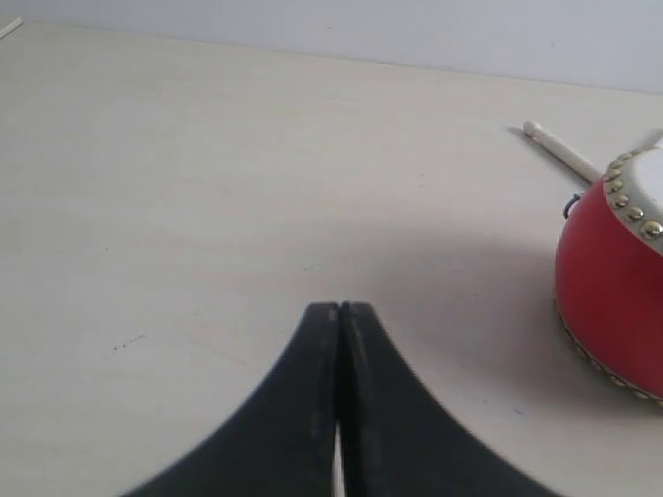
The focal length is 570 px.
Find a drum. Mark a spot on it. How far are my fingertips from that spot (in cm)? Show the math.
Where the fingertips would meet: at (346, 344), depth ≈ 12.0 cm
Drum: at (635, 269), depth ≈ 28.8 cm
Ahead = object depth − fingertip depth = 28.8 − 12.0 = 16.8 cm
Right of the fingertips ≈ 14.6 cm
Down from the fingertips ≈ 0.7 cm
Distance = √(ahead² + right² + down²) = √(16.8² + 14.6² + 0.7²) = 22.3 cm
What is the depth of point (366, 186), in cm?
46.2
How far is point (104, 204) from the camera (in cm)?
41.1
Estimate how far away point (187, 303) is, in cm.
34.4
